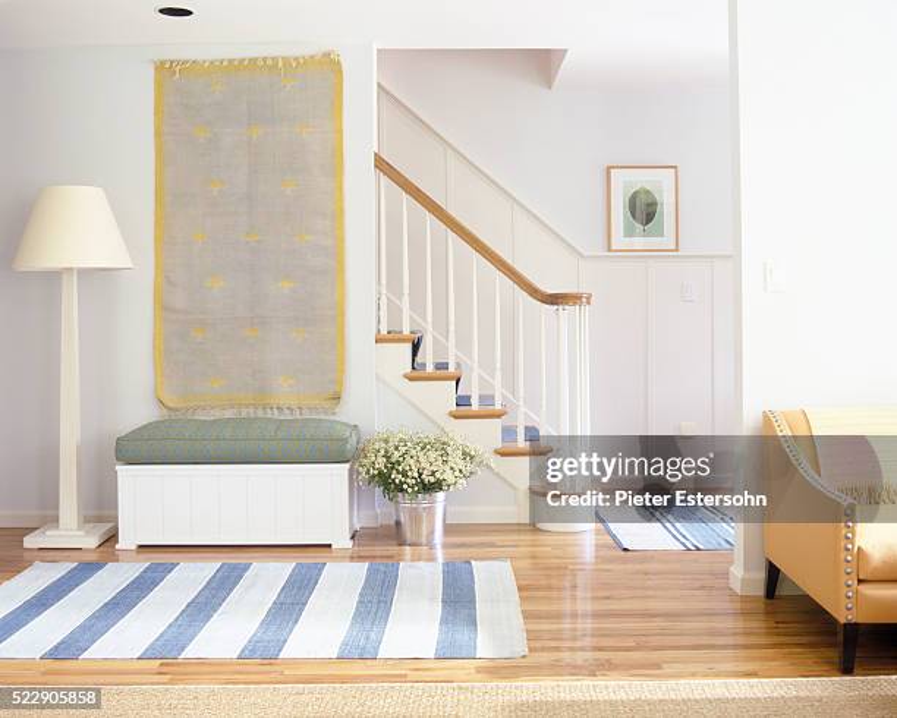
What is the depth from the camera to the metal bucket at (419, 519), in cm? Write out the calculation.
Edge pixels: (419, 494), (419, 546)
Real span across the line of sight: about 23.9 cm
Span in the image = 546 - 494 = 52 px
Focal length: about 1010 px
Depth = focal length * real span / span in the image = 1010 * 23.9 / 52 = 464.2 cm
